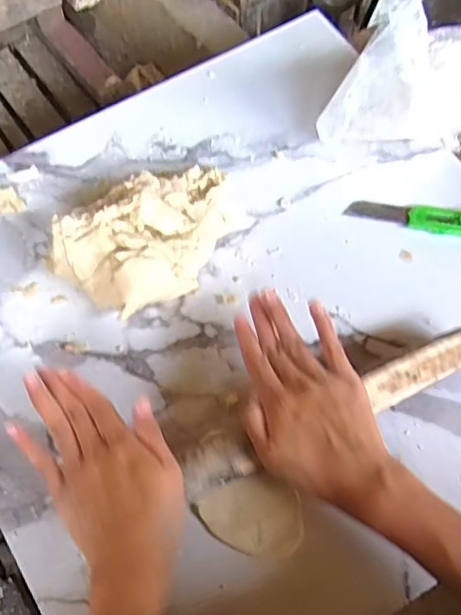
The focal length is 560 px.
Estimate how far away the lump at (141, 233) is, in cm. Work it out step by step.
Edge pixels: (55, 274), (230, 205)
Physical span ~ 15.2 cm
Span in pixels = sqrt((230 - 55)**2 + (274 - 205)**2) = 188 px
Depth = focal length * physical span / span in pixels = 560 * 15.2 / 188 = 45.3 cm
